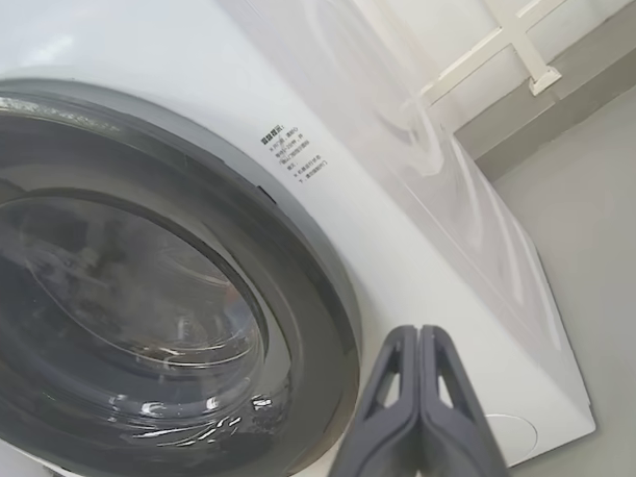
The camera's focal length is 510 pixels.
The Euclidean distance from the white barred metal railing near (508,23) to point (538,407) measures 84.4 cm.
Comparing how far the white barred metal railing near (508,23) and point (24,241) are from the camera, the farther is the white barred metal railing near (508,23).
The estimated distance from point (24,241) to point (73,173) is 14.6 cm.
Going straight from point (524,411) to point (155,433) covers 40.2 cm.
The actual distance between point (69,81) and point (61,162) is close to 5.9 cm.
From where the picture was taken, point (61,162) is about 40.1 cm away.
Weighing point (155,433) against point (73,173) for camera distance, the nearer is point (73,173).
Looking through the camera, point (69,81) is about 39.6 cm away.
